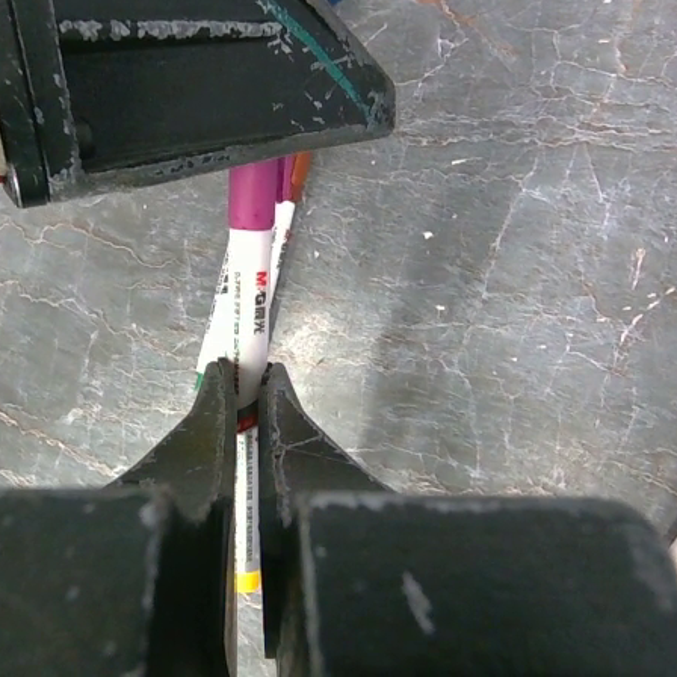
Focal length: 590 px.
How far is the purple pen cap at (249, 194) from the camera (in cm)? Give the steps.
Actual size: about 1.1 cm
Endpoints: (228, 194), (277, 194)
Size in pixels = 277 - 228 = 49 px
Depth = focal length * actual size / size in pixels = 590 * 1.1 / 49 = 13.2 cm
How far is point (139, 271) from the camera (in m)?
0.248
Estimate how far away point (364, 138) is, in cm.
13.1
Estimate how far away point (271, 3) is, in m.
0.111
